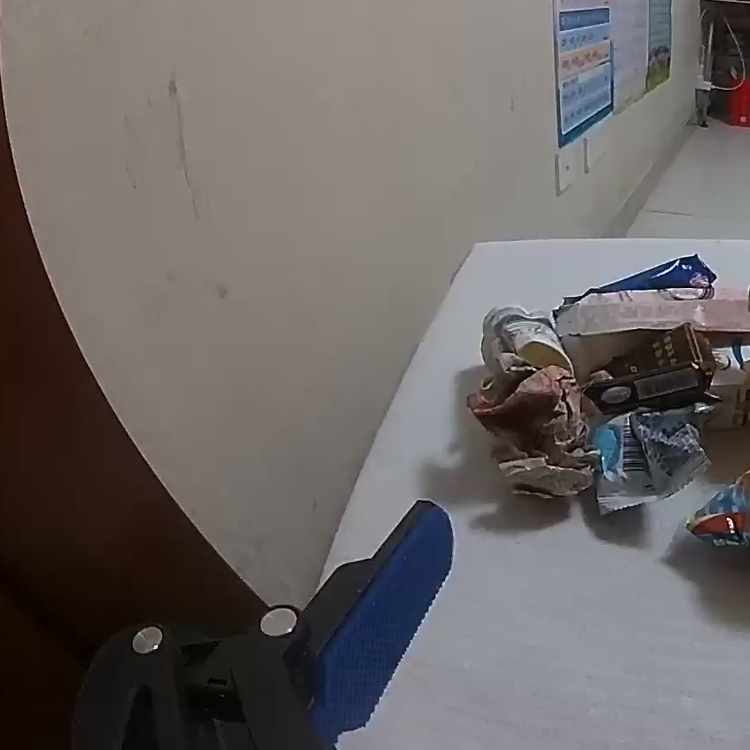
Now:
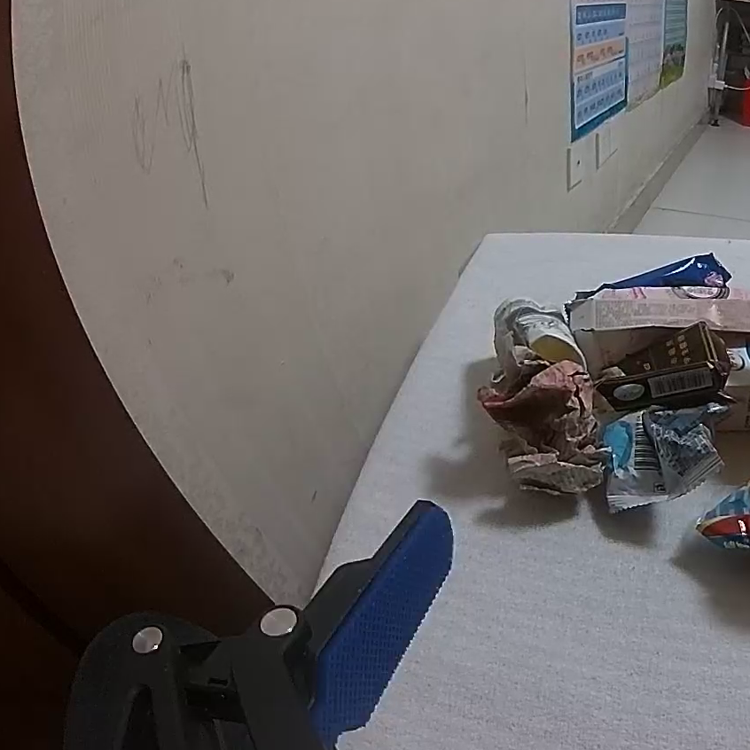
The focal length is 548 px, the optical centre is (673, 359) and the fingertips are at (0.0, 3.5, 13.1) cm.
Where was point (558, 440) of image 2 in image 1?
[547, 444]
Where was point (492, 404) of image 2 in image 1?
[481, 411]
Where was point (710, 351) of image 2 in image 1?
[695, 351]
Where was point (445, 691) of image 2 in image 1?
[444, 690]
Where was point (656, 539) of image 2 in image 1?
[647, 539]
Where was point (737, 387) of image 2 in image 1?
[723, 386]
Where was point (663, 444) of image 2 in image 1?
[651, 445]
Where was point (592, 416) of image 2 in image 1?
[580, 419]
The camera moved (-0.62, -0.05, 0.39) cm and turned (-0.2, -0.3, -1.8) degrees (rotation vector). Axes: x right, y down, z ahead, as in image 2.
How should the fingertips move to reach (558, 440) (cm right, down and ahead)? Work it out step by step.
Same point in image 1: (547, 444)
Lens distortion: small
Corrected for the turn = (547, 444) rotated by (0.2, 0.3, 1.8) degrees = (548, 438)
Shift in x = 548 − 558 = -10 px
Pixels from centre = 548 − 673 = -125 px
Depth = (focal length × move right − pixels from centre × move ahead) ÷ shift = (548 × (-0.62) − (-125) × 0.39) ÷ (-10) = (-339.76 − (-48.75)) ÷ (-10) = -291.01 ÷ (-10) = 29.1 cm
Right of the camera ≈ -6.3 cm
Down from the camera ≈ 4.4 cm
Offset = (right, down, depth) − fingertips = (-6.3, 4.4, 29.1) − (0.0, 3.5, 13.1) = (-6.3, 0.9, 16.0) cm
Would the fingertips close on that exact spot? no
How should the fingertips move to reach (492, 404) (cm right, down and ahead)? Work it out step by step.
Same point in image 1: (481, 411)
Lens distortion: small
Corrected for the turn = (481, 411) rotated by (0.2, 0.3, 1.8) degrees = (483, 403)
Shift in x = 483 − 492 = -9 px, too small to triangulate
Depth ≈ 27.5 cm
Right of the camera ≈ -9.5 cm
Down from the camera ≈ 2.4 cm
Offset = (right, down, depth) − fingertips = (-9.5, 2.4, 27.5) − (0.0, 3.5, 13.1) = (-9.5, -1.1, 14.4) cm
Would the fingertips close on that exact spot? no
